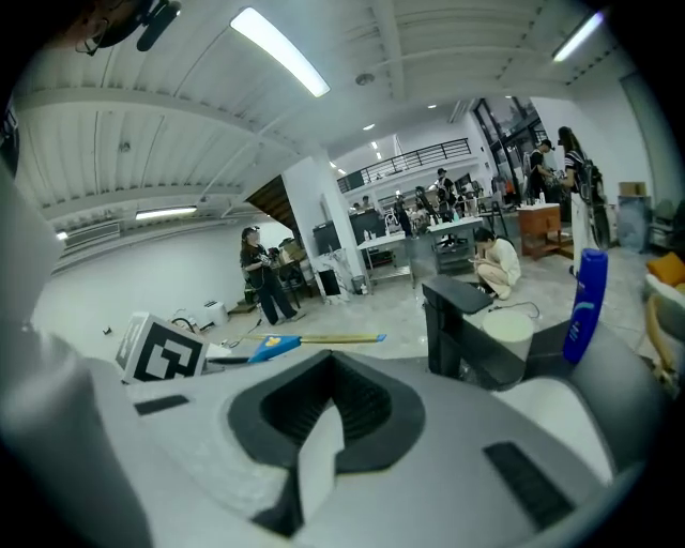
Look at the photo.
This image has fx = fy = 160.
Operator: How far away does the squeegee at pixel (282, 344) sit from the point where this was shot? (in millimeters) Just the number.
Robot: 238
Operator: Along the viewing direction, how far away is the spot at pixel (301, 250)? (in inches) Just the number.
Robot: 141.4
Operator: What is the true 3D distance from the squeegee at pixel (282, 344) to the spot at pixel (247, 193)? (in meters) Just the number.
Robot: 3.896
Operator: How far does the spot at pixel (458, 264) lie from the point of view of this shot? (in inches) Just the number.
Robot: 83.1
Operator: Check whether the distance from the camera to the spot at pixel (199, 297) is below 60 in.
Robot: no
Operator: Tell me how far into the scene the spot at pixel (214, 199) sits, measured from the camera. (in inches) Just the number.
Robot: 118.4
